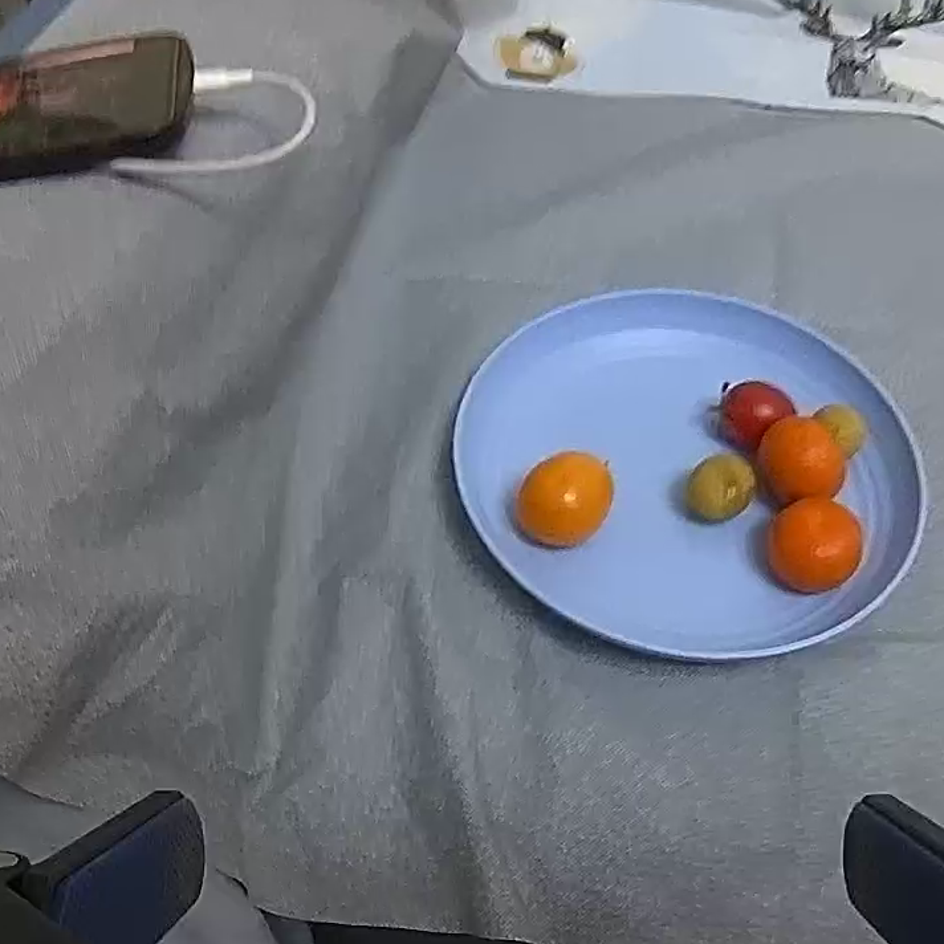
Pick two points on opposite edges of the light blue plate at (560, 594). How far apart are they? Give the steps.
Real size ≈ 19.2 cm
Opposite edges: (450, 437), (924, 516)
Size in pixels = sqrt((924 - 450)^2 + (516 - 437)^2) = 481 px
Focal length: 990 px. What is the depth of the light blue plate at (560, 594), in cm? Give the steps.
Distance from the camera = focal length * real size / size in pixels = 990 * 19.2 / 481 = 39.5 cm
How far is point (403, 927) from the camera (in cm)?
31.1
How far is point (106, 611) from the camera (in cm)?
26.5
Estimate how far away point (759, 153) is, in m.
0.544
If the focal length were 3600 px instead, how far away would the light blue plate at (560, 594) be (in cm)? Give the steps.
Distance from the camera = focal length * real size / size in pixels = 3600 * 19.2 / 481 = 143.7 cm
